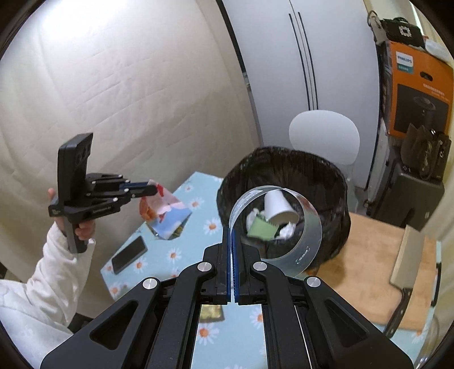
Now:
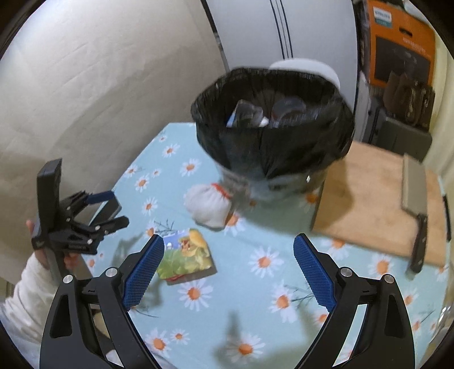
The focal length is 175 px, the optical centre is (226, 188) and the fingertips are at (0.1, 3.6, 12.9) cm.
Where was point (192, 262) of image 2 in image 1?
[207, 311]
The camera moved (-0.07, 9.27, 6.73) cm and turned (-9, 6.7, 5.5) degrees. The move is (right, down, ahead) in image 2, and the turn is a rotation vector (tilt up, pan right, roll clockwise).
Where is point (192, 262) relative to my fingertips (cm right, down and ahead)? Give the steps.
Same point in image 1: (207, 311)
Lens distortion: too large to triangulate
Depth by eye ≈ 26.5 cm
Right of the camera ≈ -5.5 cm
Down from the camera ≈ 12.1 cm
Offset = (right, down, depth) - fingertips = (-5.5, 12.1, 26.5) - (0.1, 3.6, 12.9) = (-5.6, 8.5, 13.6) cm
Is that point where the fingertips would close? no
